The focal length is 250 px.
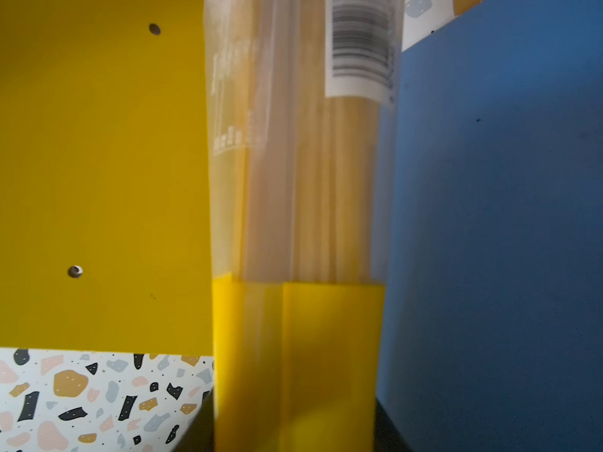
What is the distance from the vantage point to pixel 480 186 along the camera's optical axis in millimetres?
97

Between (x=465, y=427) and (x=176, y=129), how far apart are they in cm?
17.5

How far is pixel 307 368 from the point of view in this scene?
0.056 meters

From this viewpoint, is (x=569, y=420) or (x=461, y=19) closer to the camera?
(x=569, y=420)

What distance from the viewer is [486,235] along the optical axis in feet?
0.301

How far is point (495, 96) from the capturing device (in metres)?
0.100

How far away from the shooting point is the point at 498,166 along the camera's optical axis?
9.3 centimetres

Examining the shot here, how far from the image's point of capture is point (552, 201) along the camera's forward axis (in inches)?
3.12

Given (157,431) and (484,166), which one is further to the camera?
(157,431)

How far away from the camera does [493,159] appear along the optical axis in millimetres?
95

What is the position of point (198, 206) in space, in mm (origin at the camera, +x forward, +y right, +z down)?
(147, -61, -11)

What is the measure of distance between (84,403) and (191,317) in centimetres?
68.3

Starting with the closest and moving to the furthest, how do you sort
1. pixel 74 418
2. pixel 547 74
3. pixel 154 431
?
pixel 547 74
pixel 74 418
pixel 154 431

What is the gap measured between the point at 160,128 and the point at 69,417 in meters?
0.753

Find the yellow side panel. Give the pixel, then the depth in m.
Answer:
(71, 156), 0.117 m

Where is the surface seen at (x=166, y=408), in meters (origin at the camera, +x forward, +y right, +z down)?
(0.645, -0.351, 0.444)

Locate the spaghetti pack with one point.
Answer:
[298, 234]

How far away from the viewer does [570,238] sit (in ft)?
0.245

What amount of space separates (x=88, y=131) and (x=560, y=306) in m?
0.193
